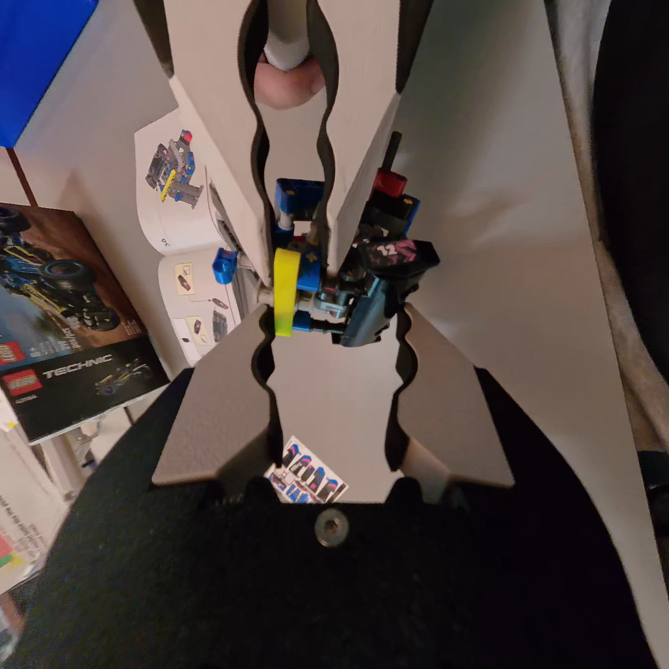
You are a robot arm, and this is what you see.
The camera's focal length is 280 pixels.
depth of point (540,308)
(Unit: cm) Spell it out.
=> nineteen centimetres
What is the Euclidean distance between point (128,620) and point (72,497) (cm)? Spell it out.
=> forty-four centimetres
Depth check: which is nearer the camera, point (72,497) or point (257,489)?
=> point (257,489)
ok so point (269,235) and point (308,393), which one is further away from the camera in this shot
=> point (308,393)
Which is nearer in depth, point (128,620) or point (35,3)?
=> point (128,620)
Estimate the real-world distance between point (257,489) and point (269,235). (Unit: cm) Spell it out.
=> seven centimetres
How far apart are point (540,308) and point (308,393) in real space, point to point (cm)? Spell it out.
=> twenty-one centimetres
